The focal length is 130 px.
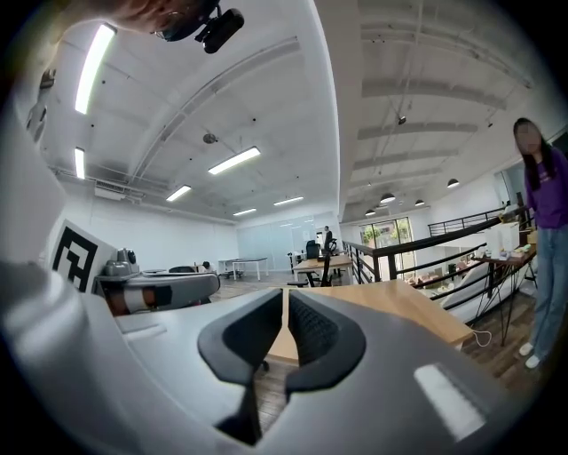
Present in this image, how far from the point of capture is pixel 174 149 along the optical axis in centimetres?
242.3

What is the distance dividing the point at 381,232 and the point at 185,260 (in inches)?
322.75

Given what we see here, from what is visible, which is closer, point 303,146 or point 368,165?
point 303,146

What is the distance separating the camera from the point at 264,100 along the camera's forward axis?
6.159ft

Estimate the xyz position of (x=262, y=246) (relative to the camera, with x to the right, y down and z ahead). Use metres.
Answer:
(-1.146, 1.059, 6.026)

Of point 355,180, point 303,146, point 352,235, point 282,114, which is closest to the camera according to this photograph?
point 282,114

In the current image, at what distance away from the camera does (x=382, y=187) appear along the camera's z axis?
5.279 m

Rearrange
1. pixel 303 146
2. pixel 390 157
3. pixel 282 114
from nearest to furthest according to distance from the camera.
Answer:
pixel 282 114 < pixel 303 146 < pixel 390 157

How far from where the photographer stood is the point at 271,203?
6249 millimetres

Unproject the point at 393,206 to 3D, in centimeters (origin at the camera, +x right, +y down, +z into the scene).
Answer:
(498.6, -79.2, 530.1)

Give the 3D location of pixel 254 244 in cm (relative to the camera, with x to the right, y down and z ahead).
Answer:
(-155.2, 100.3, 615.3)

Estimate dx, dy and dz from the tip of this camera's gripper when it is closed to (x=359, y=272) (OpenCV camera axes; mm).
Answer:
(1262, 792, 1971)

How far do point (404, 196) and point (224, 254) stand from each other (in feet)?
29.539

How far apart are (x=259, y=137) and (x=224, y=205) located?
425.6cm

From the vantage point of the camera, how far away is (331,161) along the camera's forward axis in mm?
3884

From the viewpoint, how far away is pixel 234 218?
20.886 ft

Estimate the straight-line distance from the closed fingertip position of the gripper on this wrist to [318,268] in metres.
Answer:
2.018

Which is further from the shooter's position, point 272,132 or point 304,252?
point 304,252

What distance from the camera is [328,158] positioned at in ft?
12.326

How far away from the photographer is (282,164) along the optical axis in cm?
386.1

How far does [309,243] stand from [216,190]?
3952 millimetres

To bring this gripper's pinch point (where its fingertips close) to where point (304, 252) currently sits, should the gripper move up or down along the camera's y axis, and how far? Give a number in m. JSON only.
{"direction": "down", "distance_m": 1.093}

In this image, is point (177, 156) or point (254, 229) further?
point (254, 229)

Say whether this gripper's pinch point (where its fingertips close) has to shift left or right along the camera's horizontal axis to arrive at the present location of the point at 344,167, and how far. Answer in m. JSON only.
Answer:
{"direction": "right", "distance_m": 0.842}

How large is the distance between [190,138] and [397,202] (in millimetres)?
7984

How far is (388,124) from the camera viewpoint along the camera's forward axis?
8.012 ft

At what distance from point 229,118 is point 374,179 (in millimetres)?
5496
